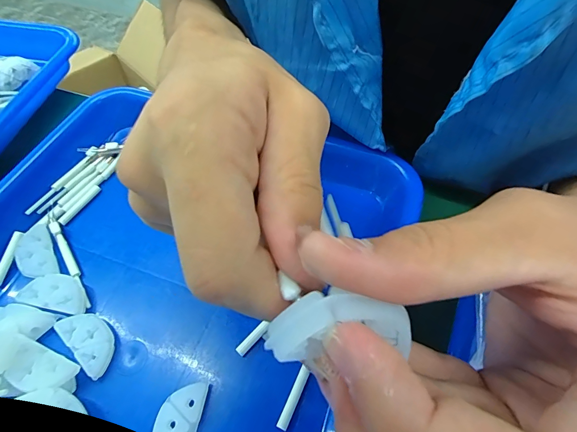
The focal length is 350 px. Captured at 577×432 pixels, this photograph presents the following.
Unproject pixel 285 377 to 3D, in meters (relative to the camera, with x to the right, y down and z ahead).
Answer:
(-0.001, 0.083, 0.177)

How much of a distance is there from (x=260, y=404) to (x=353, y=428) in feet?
0.371

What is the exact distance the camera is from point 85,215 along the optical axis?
0.764ft

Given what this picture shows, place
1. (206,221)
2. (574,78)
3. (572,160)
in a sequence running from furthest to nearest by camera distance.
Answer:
1. (572,160)
2. (574,78)
3. (206,221)

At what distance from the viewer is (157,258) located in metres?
0.214

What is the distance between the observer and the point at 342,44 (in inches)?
6.62

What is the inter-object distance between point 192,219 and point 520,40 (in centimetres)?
13.5

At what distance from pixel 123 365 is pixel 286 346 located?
144 mm

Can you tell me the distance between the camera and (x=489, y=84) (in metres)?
0.146

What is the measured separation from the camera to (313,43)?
0.189 meters

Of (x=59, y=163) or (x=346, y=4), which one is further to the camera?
(x=59, y=163)

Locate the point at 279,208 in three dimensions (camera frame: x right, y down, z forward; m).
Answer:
(-0.003, -0.002, 0.098)

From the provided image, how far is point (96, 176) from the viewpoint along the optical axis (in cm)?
24.5

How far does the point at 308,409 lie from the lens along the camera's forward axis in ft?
0.558

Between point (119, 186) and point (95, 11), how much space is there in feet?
6.024

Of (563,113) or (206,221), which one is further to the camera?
(563,113)

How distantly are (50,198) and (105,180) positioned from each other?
3.5 cm

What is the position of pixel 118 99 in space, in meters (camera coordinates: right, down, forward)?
(-0.129, -0.088, 0.262)

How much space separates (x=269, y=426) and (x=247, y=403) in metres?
0.015

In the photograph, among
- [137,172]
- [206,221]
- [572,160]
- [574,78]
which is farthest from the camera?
[572,160]

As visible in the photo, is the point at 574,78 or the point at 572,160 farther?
the point at 572,160

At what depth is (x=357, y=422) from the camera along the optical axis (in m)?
0.073

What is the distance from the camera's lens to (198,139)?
9.0 centimetres
